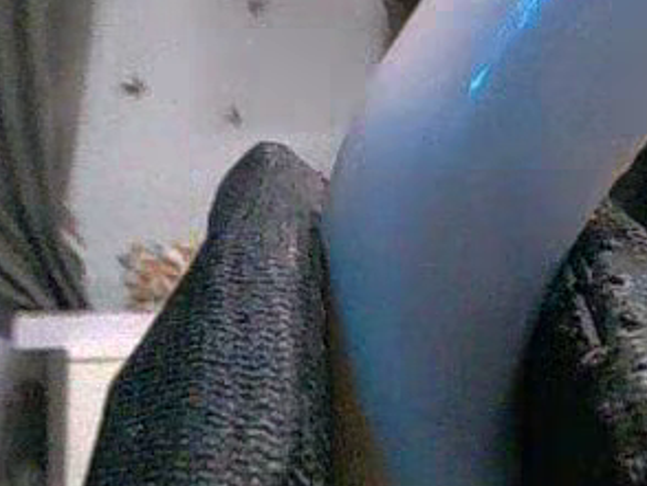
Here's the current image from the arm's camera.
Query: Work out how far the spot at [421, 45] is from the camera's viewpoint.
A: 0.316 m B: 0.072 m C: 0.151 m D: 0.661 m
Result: B
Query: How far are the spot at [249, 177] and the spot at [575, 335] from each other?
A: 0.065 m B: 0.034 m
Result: B
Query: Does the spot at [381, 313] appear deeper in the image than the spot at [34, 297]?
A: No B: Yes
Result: A
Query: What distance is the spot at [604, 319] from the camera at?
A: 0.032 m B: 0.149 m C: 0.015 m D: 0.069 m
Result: D
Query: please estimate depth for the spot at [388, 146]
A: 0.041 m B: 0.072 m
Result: B
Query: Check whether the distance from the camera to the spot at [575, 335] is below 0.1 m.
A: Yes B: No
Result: A
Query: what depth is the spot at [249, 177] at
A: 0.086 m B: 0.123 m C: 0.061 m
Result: A
